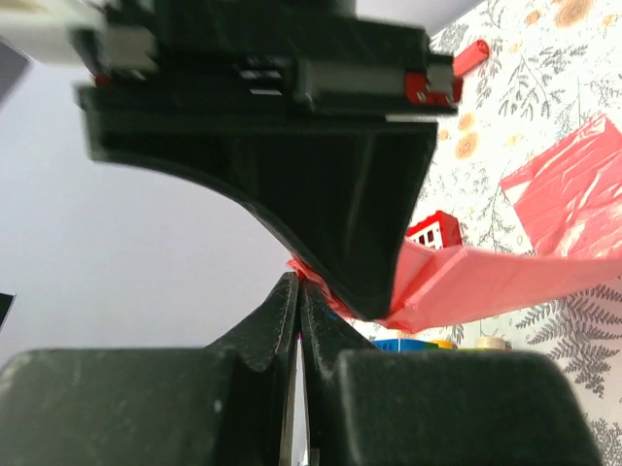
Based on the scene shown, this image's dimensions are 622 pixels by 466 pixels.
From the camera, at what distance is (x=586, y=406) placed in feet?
1.013

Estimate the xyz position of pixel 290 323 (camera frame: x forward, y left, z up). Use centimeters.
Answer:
(9.3, 0.3, -2.1)

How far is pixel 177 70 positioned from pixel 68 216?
51.7cm

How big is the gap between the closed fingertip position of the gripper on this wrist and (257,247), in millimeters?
488

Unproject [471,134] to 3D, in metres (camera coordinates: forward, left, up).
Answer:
(0.508, -0.226, 0.137)

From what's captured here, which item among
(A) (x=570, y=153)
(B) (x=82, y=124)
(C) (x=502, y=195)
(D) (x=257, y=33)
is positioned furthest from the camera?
(B) (x=82, y=124)

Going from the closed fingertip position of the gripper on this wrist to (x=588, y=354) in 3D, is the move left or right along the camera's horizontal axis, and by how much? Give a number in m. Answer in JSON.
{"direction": "right", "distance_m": 0.243}

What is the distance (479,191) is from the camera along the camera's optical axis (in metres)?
0.470

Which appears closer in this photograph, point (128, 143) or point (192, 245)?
point (128, 143)

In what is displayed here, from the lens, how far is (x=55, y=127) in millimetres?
516

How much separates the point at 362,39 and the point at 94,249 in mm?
530

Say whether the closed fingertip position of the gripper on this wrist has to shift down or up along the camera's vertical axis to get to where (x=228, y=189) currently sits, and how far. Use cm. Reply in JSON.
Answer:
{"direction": "up", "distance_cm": 3.1}

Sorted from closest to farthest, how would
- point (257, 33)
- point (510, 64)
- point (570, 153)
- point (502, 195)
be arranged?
point (257, 33), point (570, 153), point (502, 195), point (510, 64)

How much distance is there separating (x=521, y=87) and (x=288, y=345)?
20.03 inches

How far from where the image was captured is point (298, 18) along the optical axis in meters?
0.084

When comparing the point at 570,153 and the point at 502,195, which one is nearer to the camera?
the point at 570,153

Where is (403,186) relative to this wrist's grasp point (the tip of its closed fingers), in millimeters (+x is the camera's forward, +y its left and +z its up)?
(-18, -36, 35)

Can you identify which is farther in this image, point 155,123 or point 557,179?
point 557,179

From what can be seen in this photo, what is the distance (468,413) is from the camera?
30 millimetres

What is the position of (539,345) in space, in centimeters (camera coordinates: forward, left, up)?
(35.4, -22.2, -10.2)

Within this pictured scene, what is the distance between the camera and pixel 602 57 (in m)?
0.385

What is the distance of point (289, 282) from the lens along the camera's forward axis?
0.128m

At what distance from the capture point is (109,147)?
0.280ft

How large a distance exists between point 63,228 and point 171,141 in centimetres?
50.5

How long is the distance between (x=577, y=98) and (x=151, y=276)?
1.869 feet

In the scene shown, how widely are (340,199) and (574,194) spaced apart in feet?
1.144

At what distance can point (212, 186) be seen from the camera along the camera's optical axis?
3.96 inches
